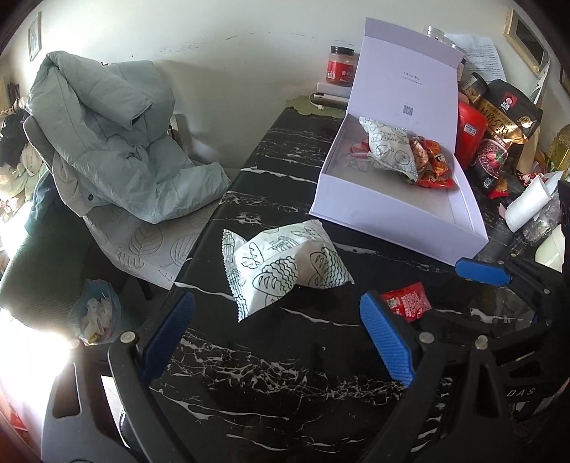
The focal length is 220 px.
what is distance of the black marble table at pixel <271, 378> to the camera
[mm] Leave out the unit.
144
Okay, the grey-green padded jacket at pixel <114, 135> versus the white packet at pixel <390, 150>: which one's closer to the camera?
white packet
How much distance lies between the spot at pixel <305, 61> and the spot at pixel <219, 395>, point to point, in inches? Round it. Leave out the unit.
27
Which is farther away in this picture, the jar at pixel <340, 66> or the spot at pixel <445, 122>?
jar at pixel <340, 66>
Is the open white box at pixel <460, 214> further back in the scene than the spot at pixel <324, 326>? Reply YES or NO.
YES
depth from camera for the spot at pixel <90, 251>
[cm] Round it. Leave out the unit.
61
